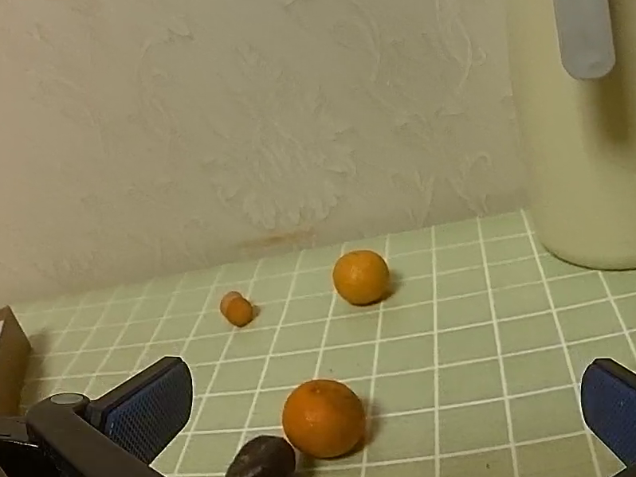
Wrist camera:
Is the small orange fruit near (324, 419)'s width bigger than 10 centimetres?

No

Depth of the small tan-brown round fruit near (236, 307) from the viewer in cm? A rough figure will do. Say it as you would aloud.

Forty-two centimetres

